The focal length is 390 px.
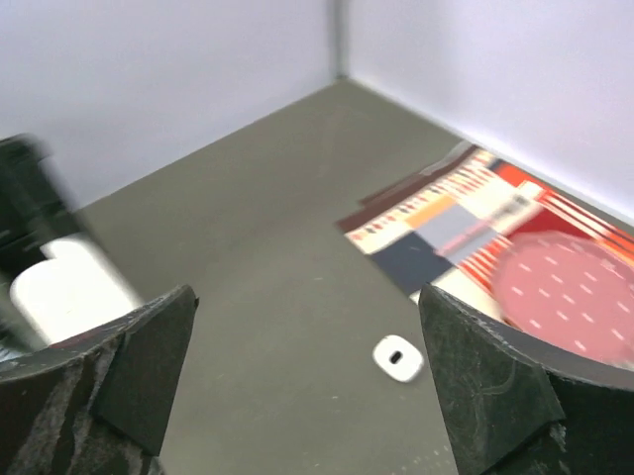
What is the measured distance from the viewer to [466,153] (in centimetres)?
71.4

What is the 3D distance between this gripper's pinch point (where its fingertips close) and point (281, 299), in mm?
401

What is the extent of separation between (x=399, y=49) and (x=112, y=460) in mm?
865

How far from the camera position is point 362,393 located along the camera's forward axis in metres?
0.454

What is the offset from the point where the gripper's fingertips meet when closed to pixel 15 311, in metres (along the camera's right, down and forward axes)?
(-0.140, 0.014, 0.034)

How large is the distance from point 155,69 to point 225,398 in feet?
1.901

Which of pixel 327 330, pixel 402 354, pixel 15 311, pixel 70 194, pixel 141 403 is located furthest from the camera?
pixel 70 194

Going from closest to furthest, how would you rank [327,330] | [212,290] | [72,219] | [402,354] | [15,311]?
[15,311] → [72,219] → [402,354] → [327,330] → [212,290]

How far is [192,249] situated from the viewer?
24.15 inches

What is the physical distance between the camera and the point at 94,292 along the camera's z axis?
7.20 inches

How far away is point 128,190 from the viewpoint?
0.717 meters

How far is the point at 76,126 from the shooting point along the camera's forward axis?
66.8 centimetres

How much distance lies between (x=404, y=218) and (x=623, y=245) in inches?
12.24

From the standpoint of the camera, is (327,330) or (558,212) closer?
(327,330)

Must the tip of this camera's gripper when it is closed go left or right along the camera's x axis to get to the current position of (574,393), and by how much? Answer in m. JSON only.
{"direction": "right", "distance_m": 0.046}

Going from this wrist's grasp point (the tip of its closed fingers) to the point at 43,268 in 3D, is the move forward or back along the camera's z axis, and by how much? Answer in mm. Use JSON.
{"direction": "forward", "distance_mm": 38}

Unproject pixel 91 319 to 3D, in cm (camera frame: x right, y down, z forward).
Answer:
(-10.4, 3.6, 17.7)

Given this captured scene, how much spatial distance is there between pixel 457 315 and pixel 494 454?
3.7 centimetres

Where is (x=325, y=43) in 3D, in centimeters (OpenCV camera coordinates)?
(2.0, -45.7, 89.1)

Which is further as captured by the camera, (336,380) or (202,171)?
(202,171)

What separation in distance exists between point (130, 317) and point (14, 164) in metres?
0.157

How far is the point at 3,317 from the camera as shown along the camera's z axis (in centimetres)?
18.5

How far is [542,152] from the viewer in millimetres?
669

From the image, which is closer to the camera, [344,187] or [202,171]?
[344,187]

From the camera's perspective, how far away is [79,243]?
204 millimetres

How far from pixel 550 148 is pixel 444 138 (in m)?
0.185

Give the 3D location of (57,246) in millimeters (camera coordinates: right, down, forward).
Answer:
(-135, 3, 200)
